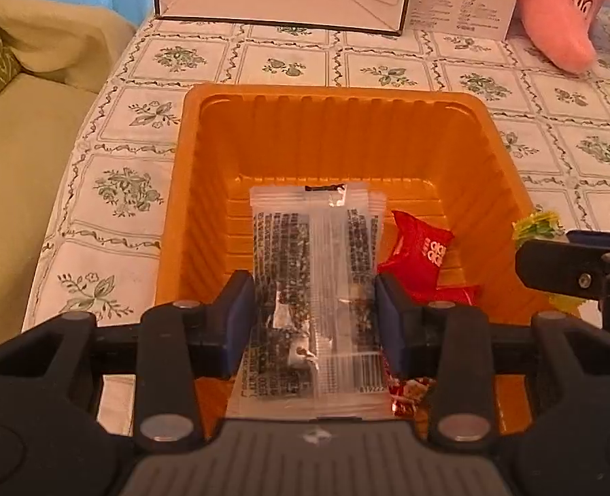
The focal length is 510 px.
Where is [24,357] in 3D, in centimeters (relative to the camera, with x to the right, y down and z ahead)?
(-5.0, 2.2, 8.1)

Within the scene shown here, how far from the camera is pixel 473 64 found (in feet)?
1.620

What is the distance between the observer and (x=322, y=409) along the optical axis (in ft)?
0.476

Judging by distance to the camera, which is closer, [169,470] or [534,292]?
[169,470]

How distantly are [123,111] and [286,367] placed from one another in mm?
333

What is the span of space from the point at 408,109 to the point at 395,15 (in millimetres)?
212

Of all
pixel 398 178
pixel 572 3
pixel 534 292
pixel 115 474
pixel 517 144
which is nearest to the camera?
pixel 115 474

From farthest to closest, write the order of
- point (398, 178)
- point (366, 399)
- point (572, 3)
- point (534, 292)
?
point (572, 3), point (398, 178), point (534, 292), point (366, 399)

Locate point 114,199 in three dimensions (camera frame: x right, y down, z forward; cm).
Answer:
(-13.7, -3.1, 34.7)

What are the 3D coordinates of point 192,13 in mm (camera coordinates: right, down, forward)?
(-124, -249, 498)

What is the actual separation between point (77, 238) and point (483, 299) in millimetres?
269

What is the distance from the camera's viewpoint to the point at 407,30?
0.527m

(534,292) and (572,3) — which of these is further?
(572,3)

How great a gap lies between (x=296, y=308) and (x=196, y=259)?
13.3 cm

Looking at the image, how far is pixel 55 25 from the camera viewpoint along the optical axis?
2.848 ft

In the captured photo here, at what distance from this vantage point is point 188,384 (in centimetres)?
7.6

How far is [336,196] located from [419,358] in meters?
0.082

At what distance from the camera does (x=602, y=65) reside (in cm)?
52.6

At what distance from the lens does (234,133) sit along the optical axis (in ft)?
1.148

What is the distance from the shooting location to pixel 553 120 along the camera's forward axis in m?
0.445

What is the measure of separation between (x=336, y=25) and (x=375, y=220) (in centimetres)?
41.4

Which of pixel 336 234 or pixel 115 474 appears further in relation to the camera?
pixel 336 234

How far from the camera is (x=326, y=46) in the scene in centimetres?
49.3
